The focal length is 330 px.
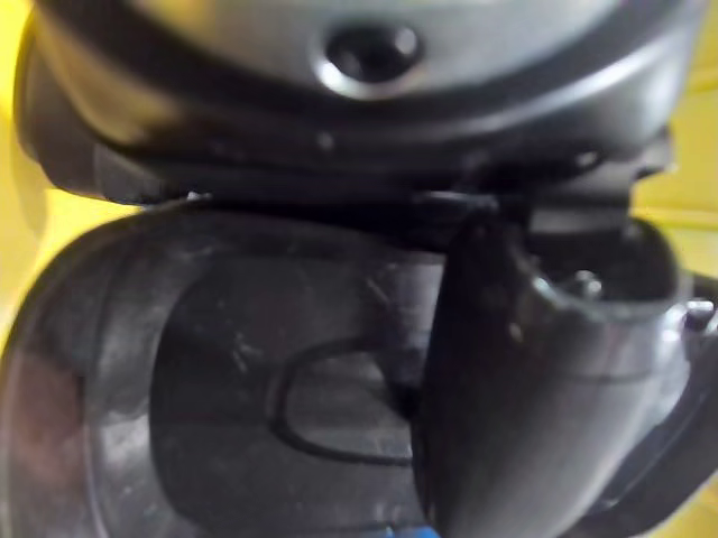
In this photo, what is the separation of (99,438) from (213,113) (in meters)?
0.081

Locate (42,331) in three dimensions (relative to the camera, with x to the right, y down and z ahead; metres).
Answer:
(-0.068, 0.009, 0.069)

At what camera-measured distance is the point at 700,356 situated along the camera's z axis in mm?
104

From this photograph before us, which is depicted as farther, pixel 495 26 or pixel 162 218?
pixel 162 218

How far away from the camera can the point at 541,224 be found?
0.178 feet

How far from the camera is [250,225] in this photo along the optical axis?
7.3 cm

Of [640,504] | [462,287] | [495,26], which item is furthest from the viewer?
[640,504]

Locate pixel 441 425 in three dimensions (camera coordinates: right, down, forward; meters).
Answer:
(0.014, 0.028, 0.069)

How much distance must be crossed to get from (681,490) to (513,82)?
16.4 cm

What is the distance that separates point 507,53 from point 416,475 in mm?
85

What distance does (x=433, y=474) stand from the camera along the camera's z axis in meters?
0.073

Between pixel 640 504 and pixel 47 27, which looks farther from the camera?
pixel 640 504

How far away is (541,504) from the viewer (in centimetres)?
6.1

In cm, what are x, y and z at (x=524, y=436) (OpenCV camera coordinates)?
(2.5, 2.4, 5.5)

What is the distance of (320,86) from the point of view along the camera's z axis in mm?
45

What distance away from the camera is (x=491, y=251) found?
56 mm

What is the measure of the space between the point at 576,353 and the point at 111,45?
73 mm

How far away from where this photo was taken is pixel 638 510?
5.13 inches

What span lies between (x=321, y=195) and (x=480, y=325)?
38 mm

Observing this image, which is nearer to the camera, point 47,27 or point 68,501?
point 47,27

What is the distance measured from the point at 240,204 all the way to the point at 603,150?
0.213 ft

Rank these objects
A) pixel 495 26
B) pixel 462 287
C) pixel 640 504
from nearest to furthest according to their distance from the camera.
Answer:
pixel 495 26, pixel 462 287, pixel 640 504

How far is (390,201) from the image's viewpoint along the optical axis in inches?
2.64
